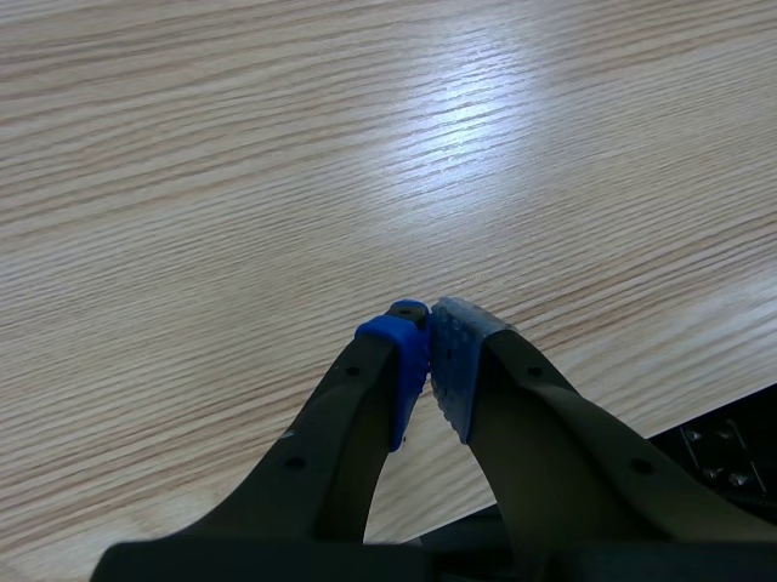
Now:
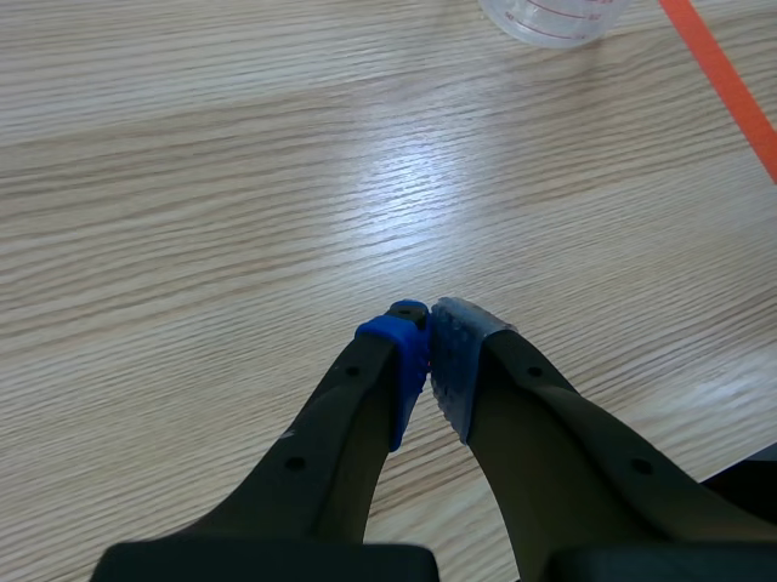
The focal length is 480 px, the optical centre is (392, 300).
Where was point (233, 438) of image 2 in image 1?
[305, 307]
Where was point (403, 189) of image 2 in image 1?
[479, 53]
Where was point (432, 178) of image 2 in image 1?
[511, 41]
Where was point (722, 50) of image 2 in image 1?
out of view
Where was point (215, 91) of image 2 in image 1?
out of view
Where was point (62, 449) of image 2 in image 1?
[137, 312]
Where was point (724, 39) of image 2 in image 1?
out of view
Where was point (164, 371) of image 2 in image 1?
[233, 239]
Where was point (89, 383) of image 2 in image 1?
[159, 250]
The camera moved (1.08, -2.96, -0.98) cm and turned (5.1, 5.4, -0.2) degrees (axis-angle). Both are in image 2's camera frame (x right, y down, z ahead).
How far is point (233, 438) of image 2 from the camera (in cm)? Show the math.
In image 1: (305, 307)
Lens distortion: small
With the camera's turn undone = (305, 307) rotated by (-5.1, -5.4, 0.2) degrees = (257, 350)
Disparity in y = 350 - 438 = -88 px
Pixels from centre = 350 - 300 = 50 px
Depth = (focal length * move down - pixels from centre * move ahead) / disparity = (480 * (-2.96) - 50 * (-0.98)) / (-88) = (-1420.8 - (-49)) / (-88) = -1371.8 / (-88) = 15.6 cm
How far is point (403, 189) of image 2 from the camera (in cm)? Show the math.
In image 1: (479, 53)
Lens distortion: small
With the camera's turn undone = (479, 53) rotated by (-5.1, -5.4, 0.2) degrees = (431, 108)
Disparity in y = 108 - 189 = -81 px
Pixels from centre = 108 - 300 = -192 px
Depth = (focal length * move down - pixels from centre * move ahead) / disparity = (480 * (-2.96) - (-192) * (-0.98)) / (-81) = (-1420.8 - 188.16) / (-81) = -1608.96 / (-81) = 19.9 cm
